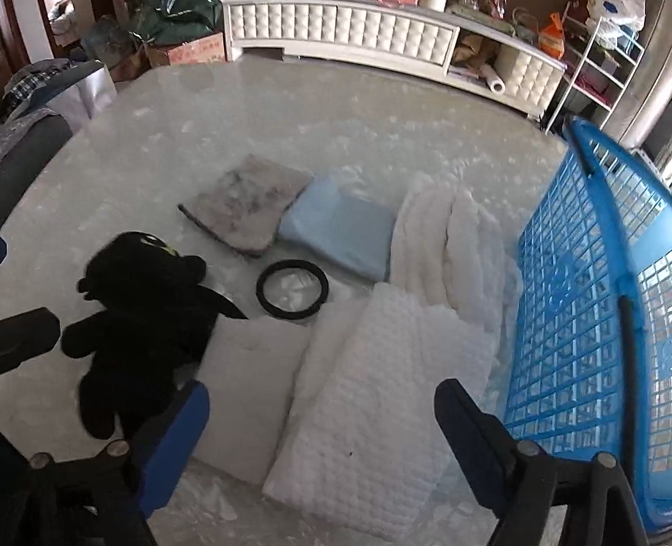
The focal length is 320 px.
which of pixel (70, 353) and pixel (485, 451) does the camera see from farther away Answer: pixel (70, 353)
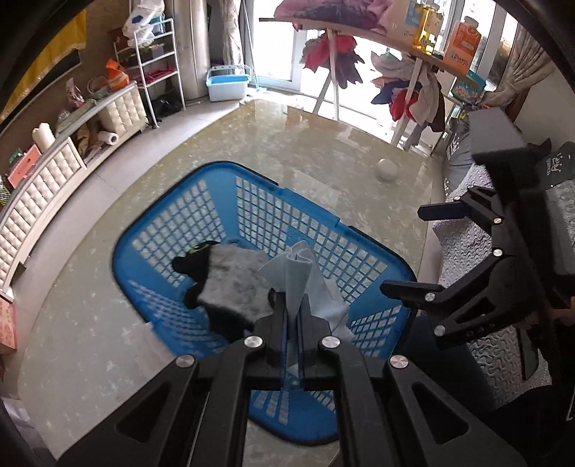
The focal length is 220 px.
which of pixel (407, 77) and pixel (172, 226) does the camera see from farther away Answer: pixel (407, 77)
